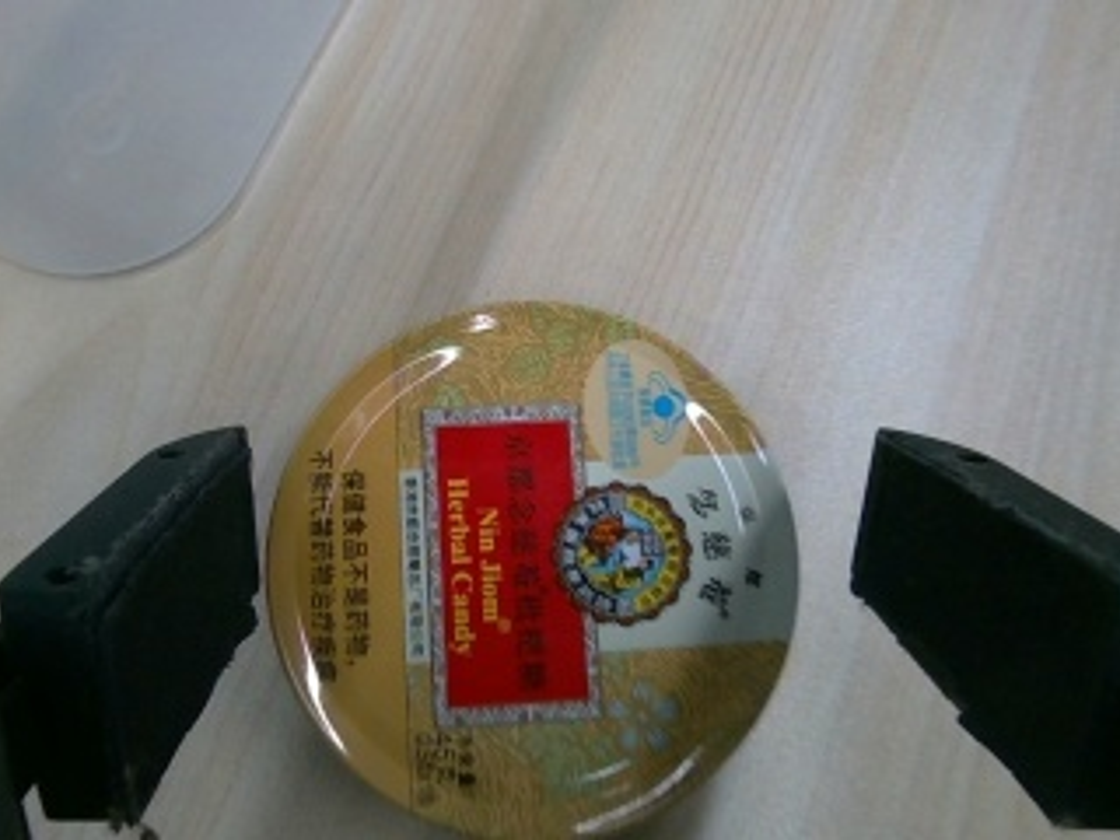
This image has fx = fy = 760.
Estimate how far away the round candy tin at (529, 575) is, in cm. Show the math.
Actual span: about 6.9 cm
Edge pixels: (346, 759), (720, 385)
Span in pixels = sqrt((720 - 346)^2 + (759 - 385)^2) = 529 px
Distance from the camera = focal length * actual span / span in pixels = 760 * 6.9 / 529 = 9.9 cm
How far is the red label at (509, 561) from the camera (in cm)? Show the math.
Actual span: about 3.6 cm
Edge pixels: (502, 425), (518, 705)
Span in pixels = sqrt((518 - 502)^2 + (705 - 425)^2) = 280 px
Distance from the camera = focal length * actual span / span in pixels = 760 * 3.6 / 280 = 9.8 cm
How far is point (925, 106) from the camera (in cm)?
14.1
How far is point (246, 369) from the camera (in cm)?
12.7
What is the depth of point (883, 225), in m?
0.136
